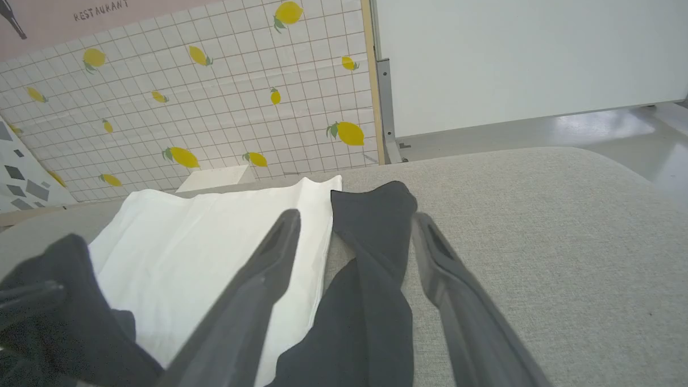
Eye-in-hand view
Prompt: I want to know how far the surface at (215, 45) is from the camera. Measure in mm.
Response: Around 738 millimetres.

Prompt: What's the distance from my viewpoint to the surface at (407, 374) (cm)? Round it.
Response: Somewhere near 19 centimetres.

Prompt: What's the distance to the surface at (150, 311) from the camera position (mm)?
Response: I'd say 264 millimetres.

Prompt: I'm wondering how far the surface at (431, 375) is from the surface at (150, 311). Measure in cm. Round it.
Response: I get 26 centimetres.

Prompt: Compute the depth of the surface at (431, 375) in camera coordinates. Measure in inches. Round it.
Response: Around 8 inches.

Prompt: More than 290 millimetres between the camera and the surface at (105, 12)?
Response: Yes.

